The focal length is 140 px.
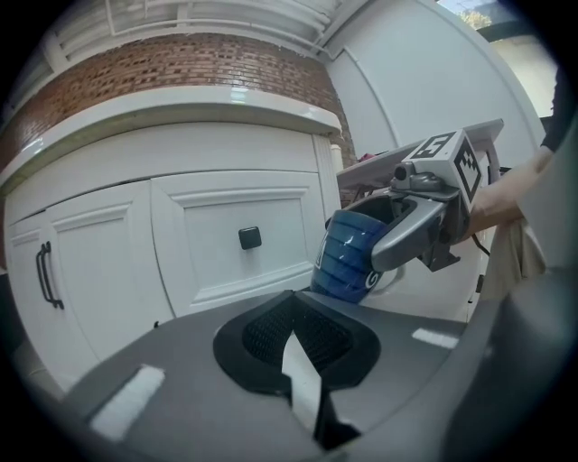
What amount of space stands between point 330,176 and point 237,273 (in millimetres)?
264

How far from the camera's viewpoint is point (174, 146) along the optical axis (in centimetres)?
15.1

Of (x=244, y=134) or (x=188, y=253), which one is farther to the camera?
(x=244, y=134)

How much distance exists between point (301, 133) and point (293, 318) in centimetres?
31.4

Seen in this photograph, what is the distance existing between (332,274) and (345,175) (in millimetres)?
565

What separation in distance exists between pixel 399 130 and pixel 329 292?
3.911 ft

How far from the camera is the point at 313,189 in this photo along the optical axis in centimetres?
25.8

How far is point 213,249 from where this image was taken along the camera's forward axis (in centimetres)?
18.2

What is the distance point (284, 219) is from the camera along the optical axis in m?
0.233

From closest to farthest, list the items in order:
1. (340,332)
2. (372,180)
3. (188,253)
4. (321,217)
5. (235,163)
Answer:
(340,332), (188,253), (235,163), (321,217), (372,180)

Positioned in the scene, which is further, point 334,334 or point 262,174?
point 262,174

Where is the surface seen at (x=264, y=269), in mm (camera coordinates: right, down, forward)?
(-43, 66, 217)

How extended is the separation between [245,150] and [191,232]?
154mm

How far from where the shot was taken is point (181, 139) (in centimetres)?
15.4

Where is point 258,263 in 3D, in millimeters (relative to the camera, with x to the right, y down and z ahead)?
(-50, 56, 213)

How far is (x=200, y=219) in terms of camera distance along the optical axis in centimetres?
17.4

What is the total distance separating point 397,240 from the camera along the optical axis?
82mm

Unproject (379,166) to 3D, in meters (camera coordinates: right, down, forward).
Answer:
(0.355, -0.250, 0.455)

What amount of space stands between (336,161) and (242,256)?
636 mm

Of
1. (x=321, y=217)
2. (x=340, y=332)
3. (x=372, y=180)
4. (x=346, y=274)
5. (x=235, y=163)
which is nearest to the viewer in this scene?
(x=340, y=332)

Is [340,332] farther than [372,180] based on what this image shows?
No

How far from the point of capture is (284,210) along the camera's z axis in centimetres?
23.3

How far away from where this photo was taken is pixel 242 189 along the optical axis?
0.198 m
